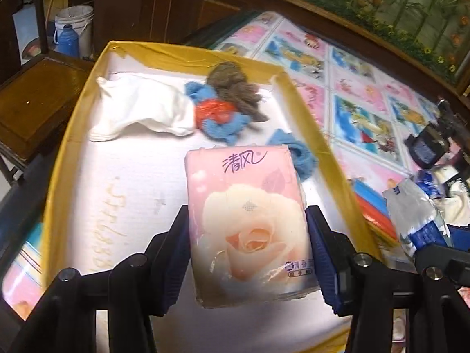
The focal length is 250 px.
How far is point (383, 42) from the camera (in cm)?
117.8
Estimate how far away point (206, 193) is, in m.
0.109
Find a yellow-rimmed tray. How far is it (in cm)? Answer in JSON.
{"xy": [63, 155], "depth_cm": 13.7}
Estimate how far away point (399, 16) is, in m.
1.131
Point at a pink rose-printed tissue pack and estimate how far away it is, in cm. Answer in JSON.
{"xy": [247, 220], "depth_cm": 10.3}
